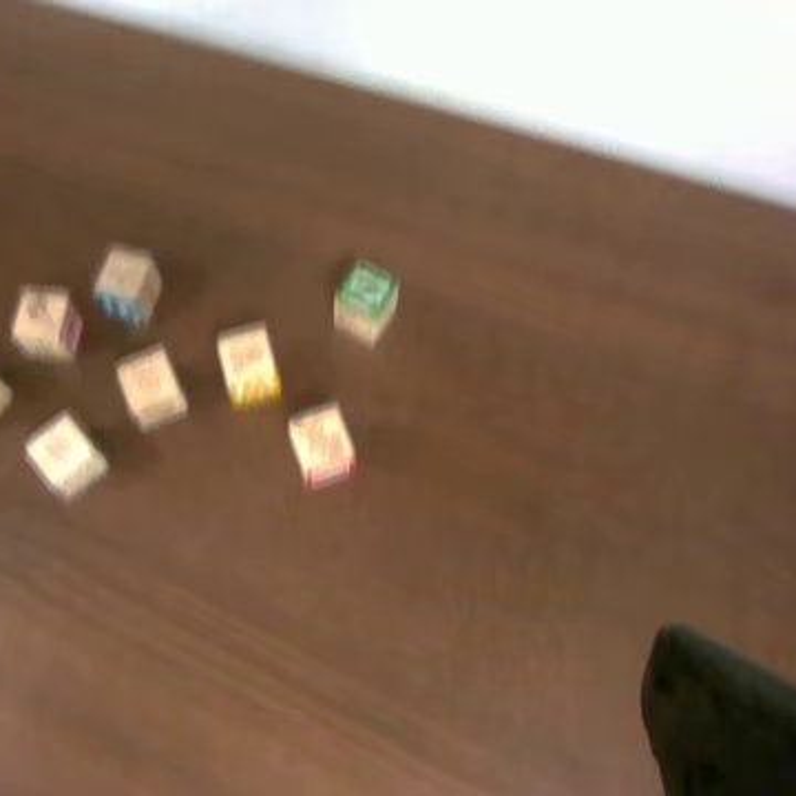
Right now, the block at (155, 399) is 33 cm from the gripper tips.
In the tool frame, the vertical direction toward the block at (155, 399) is down.
